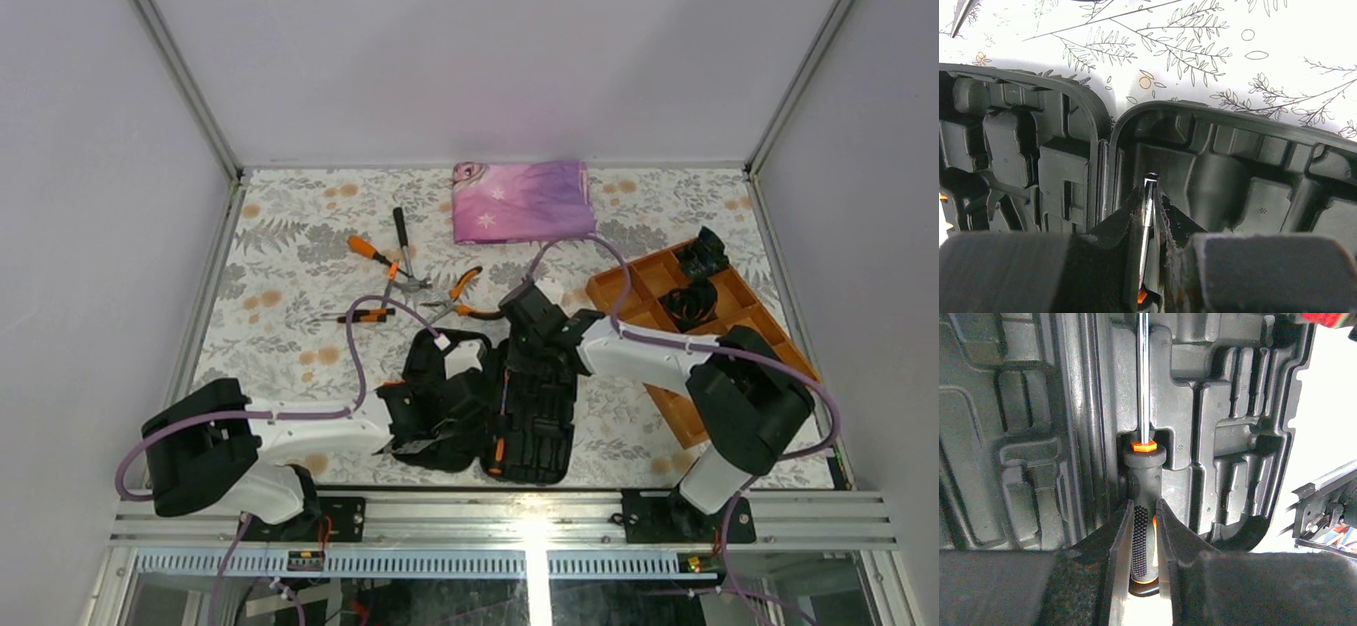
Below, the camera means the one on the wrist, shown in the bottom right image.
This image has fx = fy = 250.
Need depth of the spot at pixel <952, 475> from the camera.
A. 11.2 centimetres
B. 6.6 centimetres
-> A
Report the depth value at the case at <1220, 443>.
A. 17.2 centimetres
B. 9.9 centimetres
-> A
Which has the larger distance to the camera, the spot at pixel <1076, 516> or the spot at pixel <1250, 479>?
A. the spot at pixel <1250, 479>
B. the spot at pixel <1076, 516>
-> A
Straight-line distance, the screwdriver at <1144, 469> to the case at <1220, 443>?
A. 18.6 centimetres
B. 6.5 centimetres
C. 11.0 centimetres
D. 31.3 centimetres
-> B
In this picture, how far from the camera is the screwdriver at <1144, 469>?
A. 6.7 centimetres
B. 13.5 centimetres
C. 27.1 centimetres
-> B
